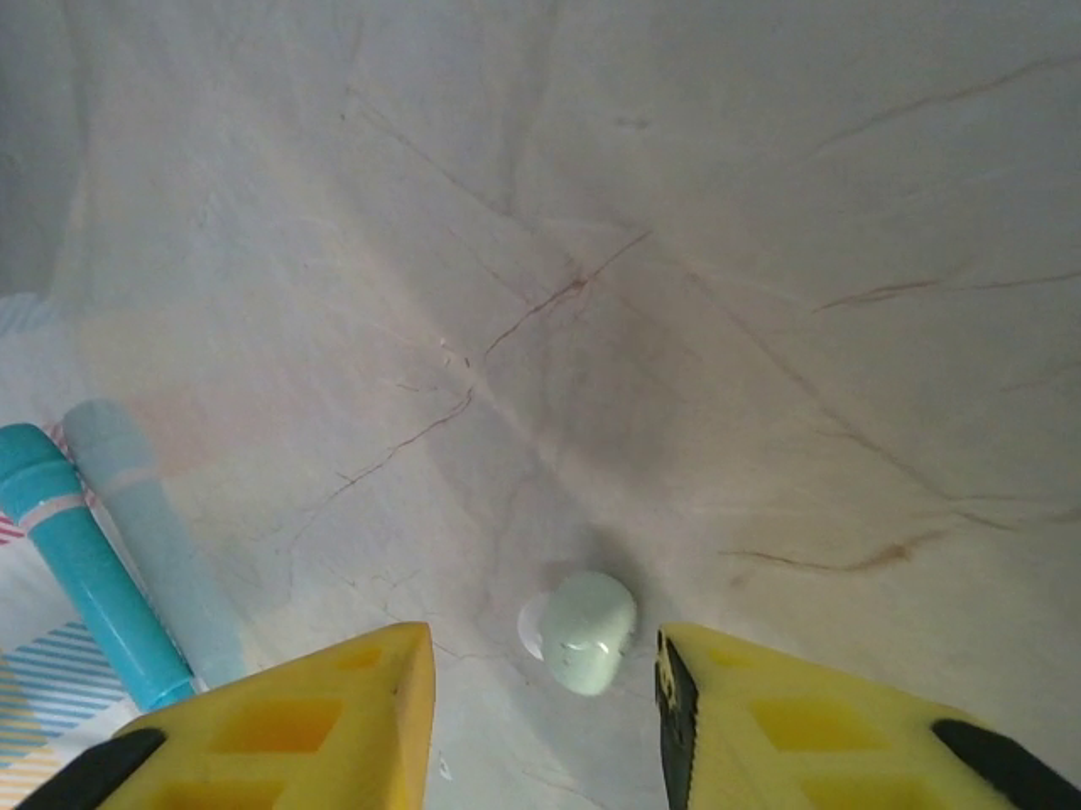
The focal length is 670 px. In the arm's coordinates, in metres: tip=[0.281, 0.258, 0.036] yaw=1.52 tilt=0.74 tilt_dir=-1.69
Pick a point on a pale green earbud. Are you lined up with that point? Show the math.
Pale green earbud: at (580, 630)
Spot straight below the gripper: (626, 588)
Gap right in the picture ≈ -0.003 m
Gap up in the picture ≈ -0.005 m
Picture right, in the arm's axes = (cos(yaw), sin(yaw)) = (cos(1.52), sin(1.52)) = (0.051, 0.999)
Picture up, in the arm's axes = (-sin(yaw), cos(yaw)) = (-0.999, 0.051)
Move = gap right × picture right + gap up × picture up = -0.003 × (0.051, 0.999) + (-0.005) × (-0.999, 0.051) = (0.005, -0.003) m
New position = tip + move = (0.281, 0.258) + (0.005, -0.003) = (0.286, 0.255) m
Length of the move = √(0.005² + (-0.003)²) = 0.006 m
Lined up (within 0.02 m)? 0.006 < 0.02, so yes
